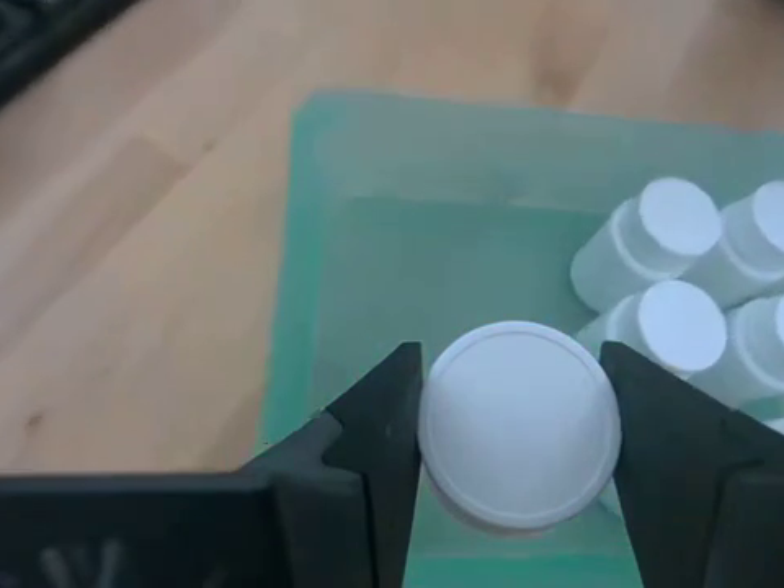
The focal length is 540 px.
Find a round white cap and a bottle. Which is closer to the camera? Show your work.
Round white cap: at (518, 414), depth: about 9.3 cm
Bottle: at (659, 231), depth: about 21.0 cm
Depths: 9.3 < 21.0
Answer: round white cap
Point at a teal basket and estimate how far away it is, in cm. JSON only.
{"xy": [453, 196], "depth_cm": 27.7}
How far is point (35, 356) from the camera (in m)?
0.224
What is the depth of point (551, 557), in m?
0.227
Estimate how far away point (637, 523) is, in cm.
8.1
